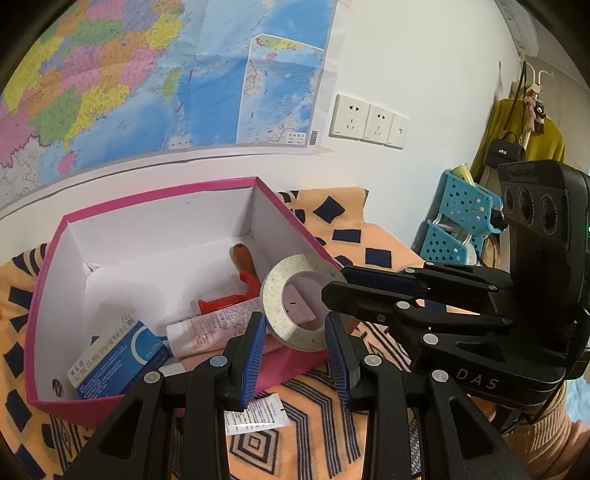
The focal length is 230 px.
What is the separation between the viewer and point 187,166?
293mm

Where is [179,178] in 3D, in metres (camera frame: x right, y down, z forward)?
(-0.178, -0.124, 0.297)

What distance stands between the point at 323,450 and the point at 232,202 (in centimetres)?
32.7

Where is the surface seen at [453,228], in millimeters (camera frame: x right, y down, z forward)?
(603, -121, 717)

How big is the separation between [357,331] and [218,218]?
0.251m

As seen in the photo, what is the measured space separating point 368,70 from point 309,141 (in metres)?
0.202

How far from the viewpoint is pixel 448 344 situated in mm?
72

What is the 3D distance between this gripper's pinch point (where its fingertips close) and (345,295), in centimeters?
3.2

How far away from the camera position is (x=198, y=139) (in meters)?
0.275

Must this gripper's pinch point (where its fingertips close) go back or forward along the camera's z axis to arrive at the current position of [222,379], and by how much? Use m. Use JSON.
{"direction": "back", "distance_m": 0.059}

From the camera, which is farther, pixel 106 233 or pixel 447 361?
pixel 106 233

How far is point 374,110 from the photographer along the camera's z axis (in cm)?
37.6

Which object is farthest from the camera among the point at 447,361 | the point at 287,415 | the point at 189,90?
the point at 189,90

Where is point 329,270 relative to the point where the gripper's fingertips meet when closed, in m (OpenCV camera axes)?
(0.022, -0.028, 0.016)

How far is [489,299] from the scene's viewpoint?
0.099m

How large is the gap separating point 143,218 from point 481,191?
0.907 m

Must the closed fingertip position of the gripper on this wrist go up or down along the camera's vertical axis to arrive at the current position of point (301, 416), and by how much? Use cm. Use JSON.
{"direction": "down", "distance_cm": 11.9}

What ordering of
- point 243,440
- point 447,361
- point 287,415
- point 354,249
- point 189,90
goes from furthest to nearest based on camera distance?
point 354,249 > point 189,90 > point 287,415 > point 243,440 > point 447,361

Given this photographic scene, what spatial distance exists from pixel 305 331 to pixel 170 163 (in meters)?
0.303

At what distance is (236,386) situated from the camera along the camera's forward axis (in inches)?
2.72

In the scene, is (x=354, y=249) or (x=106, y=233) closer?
(x=106, y=233)

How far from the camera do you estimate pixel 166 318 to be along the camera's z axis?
0.232 meters

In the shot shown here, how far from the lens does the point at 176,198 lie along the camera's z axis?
0.262m

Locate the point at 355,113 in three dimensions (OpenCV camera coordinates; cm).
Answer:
(11.4, -28.3, 36.2)

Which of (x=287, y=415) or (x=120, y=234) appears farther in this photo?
(x=120, y=234)

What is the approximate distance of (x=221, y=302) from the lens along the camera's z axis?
233 millimetres

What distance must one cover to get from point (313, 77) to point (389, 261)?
1.167 feet
